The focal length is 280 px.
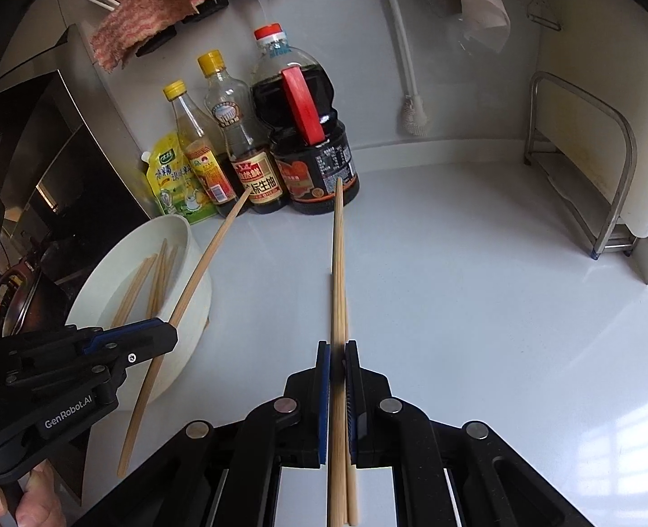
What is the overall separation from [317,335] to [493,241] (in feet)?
0.710

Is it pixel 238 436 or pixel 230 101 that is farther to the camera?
pixel 230 101

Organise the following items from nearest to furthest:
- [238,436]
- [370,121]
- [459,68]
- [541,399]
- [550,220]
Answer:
[238,436], [541,399], [550,220], [459,68], [370,121]

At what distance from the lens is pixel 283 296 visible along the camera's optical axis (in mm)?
298

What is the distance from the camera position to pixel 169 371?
0.240 m

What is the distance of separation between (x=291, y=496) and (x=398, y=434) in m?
0.171

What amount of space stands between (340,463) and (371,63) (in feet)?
1.384

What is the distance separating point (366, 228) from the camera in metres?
0.334

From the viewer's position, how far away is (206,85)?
0.339 m

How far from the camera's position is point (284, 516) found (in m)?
0.146

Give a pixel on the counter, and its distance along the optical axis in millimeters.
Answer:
[492,296], 226 millimeters

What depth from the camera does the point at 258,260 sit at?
35.2 centimetres

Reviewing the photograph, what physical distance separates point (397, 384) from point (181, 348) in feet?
0.700

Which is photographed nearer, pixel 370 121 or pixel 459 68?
pixel 459 68

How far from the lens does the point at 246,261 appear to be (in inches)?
14.15

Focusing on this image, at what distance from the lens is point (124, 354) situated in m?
0.109

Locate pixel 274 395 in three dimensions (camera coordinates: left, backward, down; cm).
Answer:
(4.5, -22.4, 11.6)

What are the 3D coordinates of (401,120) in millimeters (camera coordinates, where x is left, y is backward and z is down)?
(-112, -366, -216)

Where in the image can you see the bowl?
(185, 255)
